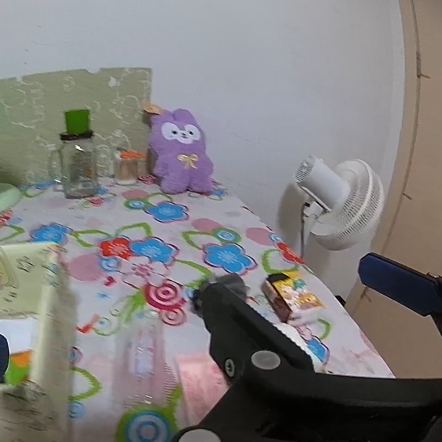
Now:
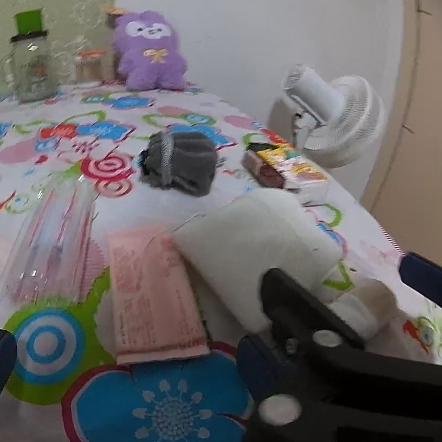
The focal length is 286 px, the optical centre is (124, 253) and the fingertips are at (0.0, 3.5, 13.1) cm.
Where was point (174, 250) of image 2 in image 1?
[220, 372]
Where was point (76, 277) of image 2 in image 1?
[160, 390]
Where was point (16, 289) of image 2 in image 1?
[121, 398]
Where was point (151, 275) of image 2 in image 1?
[208, 390]
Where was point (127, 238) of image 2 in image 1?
[190, 364]
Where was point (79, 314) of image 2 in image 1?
[165, 413]
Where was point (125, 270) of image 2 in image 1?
[192, 387]
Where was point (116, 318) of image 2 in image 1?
[189, 417]
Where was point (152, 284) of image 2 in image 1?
[208, 396]
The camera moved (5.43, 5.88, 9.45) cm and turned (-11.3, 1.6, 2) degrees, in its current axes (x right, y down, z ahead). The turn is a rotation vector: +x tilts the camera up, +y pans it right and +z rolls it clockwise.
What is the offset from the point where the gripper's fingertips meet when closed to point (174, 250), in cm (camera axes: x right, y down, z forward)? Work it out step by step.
Same point in image 1: (220, 372)
Lens distortion: too large to triangulate
Estimated depth ≈ 15.4 cm
Right of the camera = (x - centre x) × depth / focal length = (174 - 124) × 15.4 / 286 = 2.7 cm
Down from the camera = (y - centre y) × depth / focal length = (250 - 253) × 15.4 / 286 = -0.2 cm
Offset = (right, down, depth) - fingertips = (2.7, -0.2, 15.4) - (0.0, 3.5, 13.1) = (2.7, -3.7, 2.3) cm
Would closing now pinch that exact spot? no
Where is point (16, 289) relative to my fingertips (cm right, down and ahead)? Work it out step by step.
Same point in image 1: (121, 398)
Lens distortion: too large to triangulate
Estimated depth ≈ 15.0 cm
Right of the camera ≈ -6.0 cm
Down from the camera ≈ 2.0 cm
Offset = (right, down, depth) - fingertips = (-6.0, 2.0, 15.0) - (0.0, 3.5, 13.1) = (-6.0, -1.5, 1.9) cm
Would closing now pinch that exact spot? no
